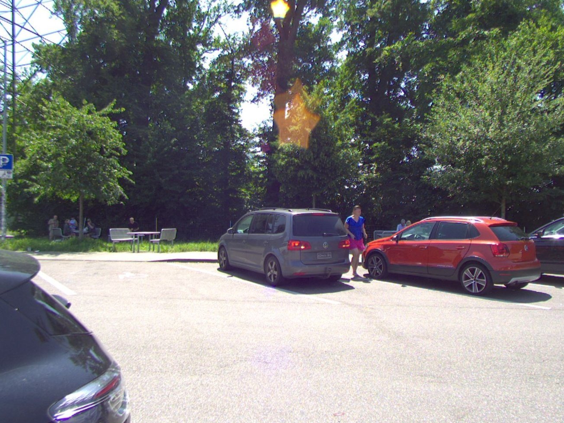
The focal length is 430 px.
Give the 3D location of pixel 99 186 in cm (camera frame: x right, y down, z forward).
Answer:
(-770, -102, 1789)

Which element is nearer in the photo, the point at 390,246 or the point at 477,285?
the point at 477,285

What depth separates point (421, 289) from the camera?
8.81 meters

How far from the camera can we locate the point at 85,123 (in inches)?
704

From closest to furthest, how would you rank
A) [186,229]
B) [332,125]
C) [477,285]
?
[477,285]
[332,125]
[186,229]

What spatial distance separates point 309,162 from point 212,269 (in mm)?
7985

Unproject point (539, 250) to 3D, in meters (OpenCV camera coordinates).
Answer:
(5.05, 0.75, 8.68)

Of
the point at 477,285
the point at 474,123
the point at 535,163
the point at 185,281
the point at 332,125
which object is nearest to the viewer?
the point at 477,285

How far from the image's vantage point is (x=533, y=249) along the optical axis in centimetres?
850

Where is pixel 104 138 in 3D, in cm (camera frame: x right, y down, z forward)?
(-800, -315, 1913)

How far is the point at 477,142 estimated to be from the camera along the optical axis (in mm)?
17538

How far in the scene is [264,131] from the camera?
93.4 ft

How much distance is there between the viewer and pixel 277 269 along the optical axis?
9134 millimetres

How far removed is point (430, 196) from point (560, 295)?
1586 centimetres

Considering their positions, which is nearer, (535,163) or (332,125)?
(535,163)

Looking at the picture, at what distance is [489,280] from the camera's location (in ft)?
27.1

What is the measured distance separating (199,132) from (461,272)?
2201 cm

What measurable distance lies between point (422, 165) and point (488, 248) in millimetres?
16946

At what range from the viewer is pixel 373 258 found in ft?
34.7

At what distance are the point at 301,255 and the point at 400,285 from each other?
2243mm

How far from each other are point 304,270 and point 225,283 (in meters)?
1.73

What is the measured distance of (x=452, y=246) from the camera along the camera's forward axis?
350 inches
